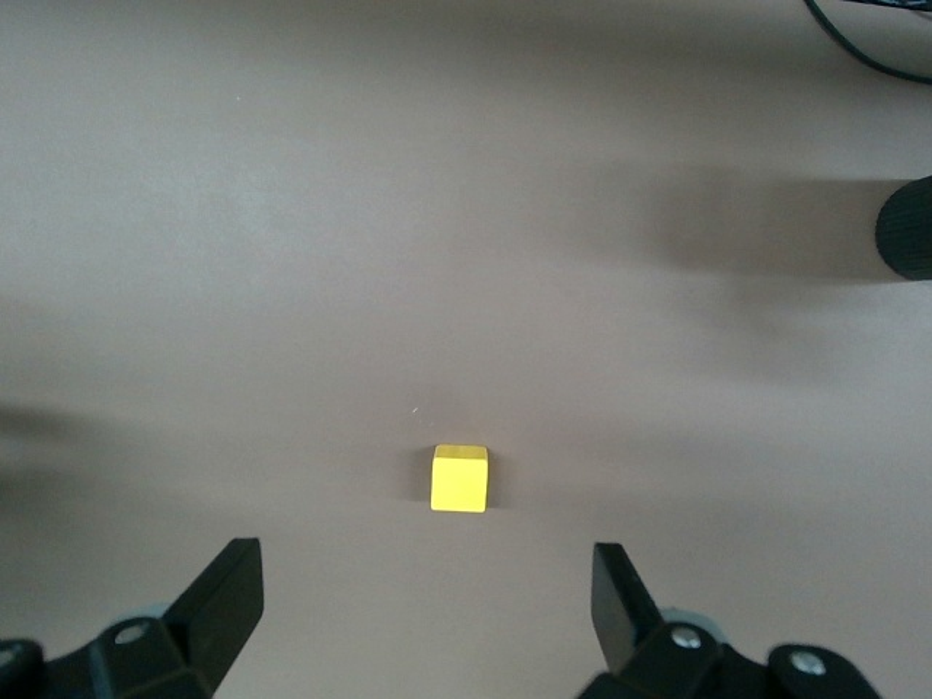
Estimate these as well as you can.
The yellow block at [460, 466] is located 13.5 inches from the end effector's fingertips.
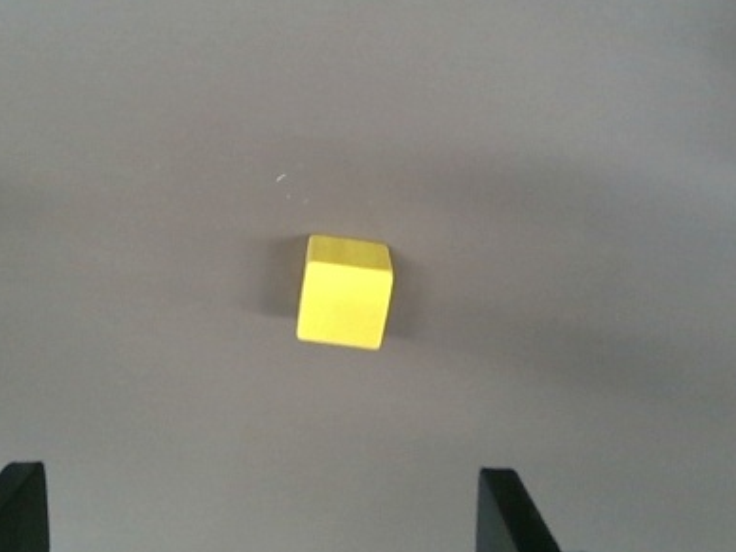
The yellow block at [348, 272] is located 9.9 inches from the end effector's fingertips.
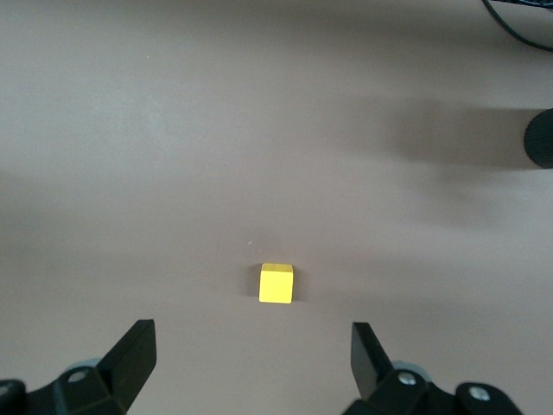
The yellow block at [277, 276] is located 13.6 inches from the end effector's fingertips.
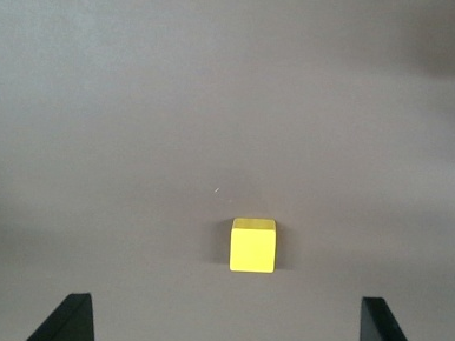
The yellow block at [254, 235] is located 13.6 inches from the end effector's fingertips.
